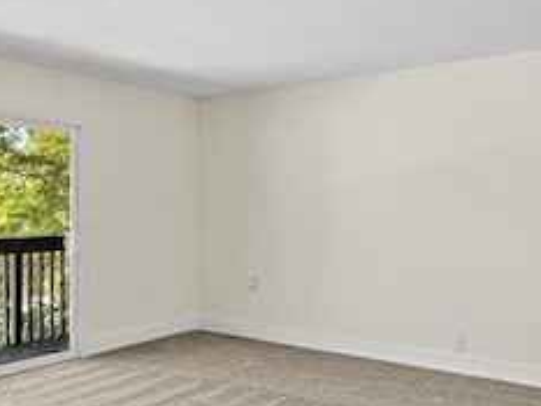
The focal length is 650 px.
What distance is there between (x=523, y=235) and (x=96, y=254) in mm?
3195

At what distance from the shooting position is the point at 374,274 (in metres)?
5.58

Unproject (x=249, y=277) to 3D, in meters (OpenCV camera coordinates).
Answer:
(-0.24, 0.70, 6.19)

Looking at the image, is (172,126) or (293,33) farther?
(172,126)

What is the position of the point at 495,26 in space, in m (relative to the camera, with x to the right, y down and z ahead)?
(1.29, -1.06, 4.26)

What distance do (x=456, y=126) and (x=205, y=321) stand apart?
9.53ft

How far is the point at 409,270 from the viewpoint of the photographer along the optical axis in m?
5.44

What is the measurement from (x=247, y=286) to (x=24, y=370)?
2.33 metres

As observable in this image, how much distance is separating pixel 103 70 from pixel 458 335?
3.37m

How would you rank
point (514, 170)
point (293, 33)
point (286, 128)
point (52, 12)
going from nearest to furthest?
point (52, 12)
point (293, 33)
point (514, 170)
point (286, 128)

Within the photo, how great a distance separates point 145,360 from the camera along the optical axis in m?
5.04

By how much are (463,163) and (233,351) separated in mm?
2336

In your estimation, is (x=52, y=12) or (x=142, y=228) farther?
(x=142, y=228)

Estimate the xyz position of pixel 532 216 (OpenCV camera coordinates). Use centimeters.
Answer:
(176, 10, 501)

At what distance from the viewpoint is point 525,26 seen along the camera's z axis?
431 centimetres

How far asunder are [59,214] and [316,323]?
95.2 inches

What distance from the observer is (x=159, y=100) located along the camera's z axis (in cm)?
597

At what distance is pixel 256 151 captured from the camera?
615 cm

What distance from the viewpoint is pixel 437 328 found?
531 cm

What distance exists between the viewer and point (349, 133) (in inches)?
224

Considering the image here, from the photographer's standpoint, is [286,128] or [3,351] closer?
[3,351]

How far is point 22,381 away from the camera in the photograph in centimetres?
428

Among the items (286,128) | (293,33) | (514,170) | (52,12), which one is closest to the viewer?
(52,12)
